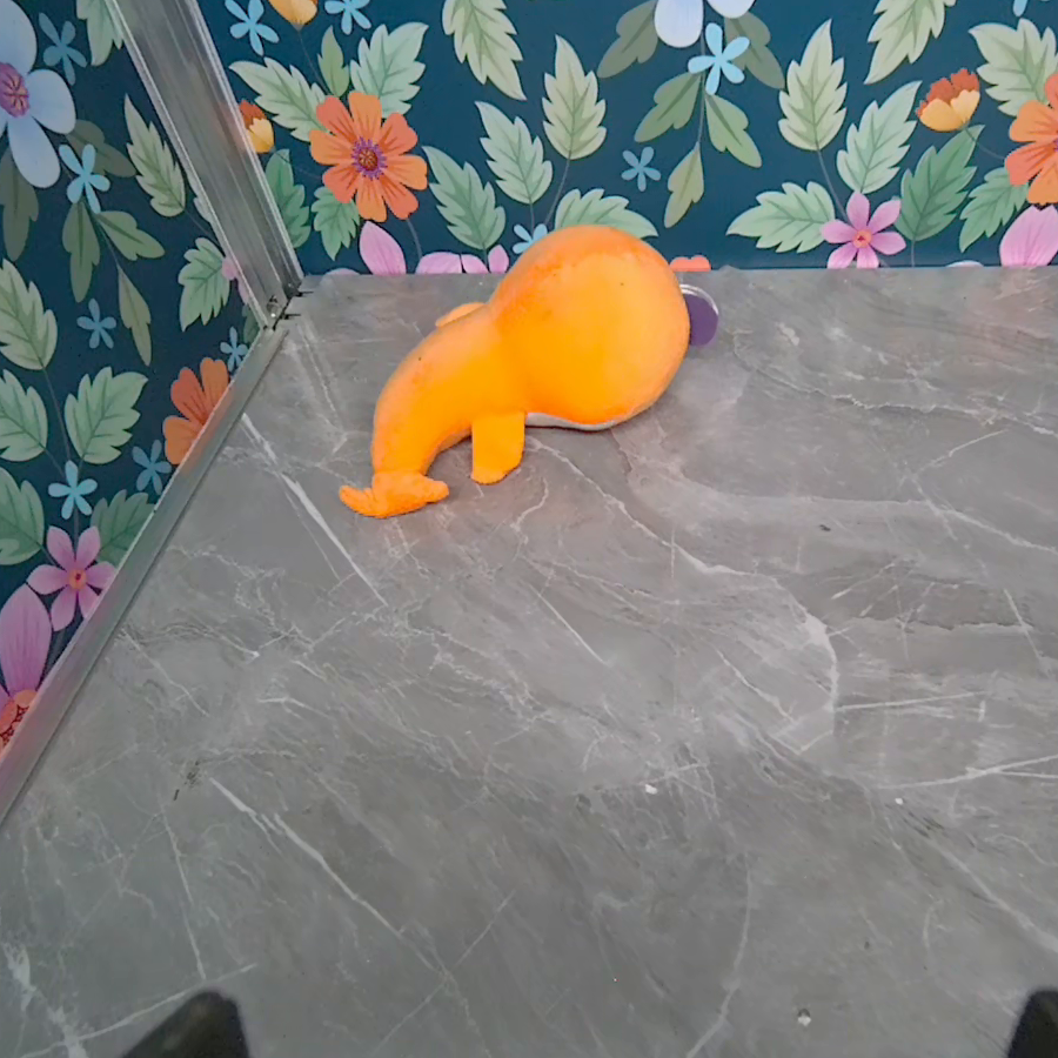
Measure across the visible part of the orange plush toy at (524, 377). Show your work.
Actual size ≈ 22.0 cm
Endpoints: (355, 511), (669, 264)
Size in pixels = √((669 - 355)² + (511 - 264)²) = 400 px
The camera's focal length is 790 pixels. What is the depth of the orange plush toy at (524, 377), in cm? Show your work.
Distance = focal length · actual size / size in pixels = 790 · 22.0 / 400 = 43.5 cm
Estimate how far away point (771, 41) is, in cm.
50.3
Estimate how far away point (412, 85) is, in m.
0.55
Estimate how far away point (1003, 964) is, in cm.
29.9
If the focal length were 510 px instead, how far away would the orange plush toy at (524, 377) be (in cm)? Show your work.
Distance = focal length · actual size / size in pixels = 510 · 22.0 / 400 = 28.1 cm
